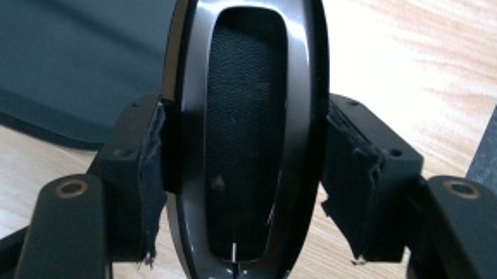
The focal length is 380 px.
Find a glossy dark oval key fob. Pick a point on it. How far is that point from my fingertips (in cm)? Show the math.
Where the fingertips would meet: pixel (237, 123), depth ≈ 11.2 cm
Glossy dark oval key fob: pixel (245, 80), depth ≈ 8.9 cm
Ahead = object depth - fingertip depth = 8.9 - 11.2 = -2.3 cm
Right of the fingertips ≈ 0.0 cm
Down from the fingertips ≈ -1.2 cm
Distance = √(ahead² + right² + down²) = √((-2.3)² + 0.0² + (-1.2)²) = 2.6 cm
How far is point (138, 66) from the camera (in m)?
0.267
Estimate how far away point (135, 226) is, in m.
0.074
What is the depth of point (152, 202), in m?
0.080
